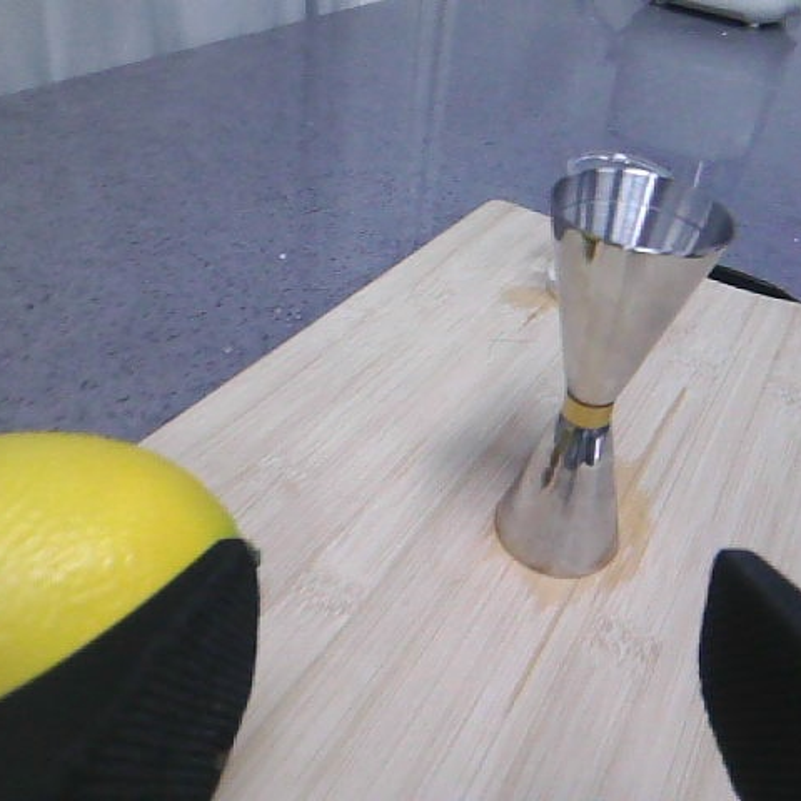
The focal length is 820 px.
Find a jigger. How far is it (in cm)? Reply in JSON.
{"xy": [633, 274], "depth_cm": 19.8}
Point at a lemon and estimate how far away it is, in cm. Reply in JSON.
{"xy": [74, 524], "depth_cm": 16.5}
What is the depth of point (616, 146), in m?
0.619
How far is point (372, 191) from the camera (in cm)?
50.0
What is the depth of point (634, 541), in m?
0.271
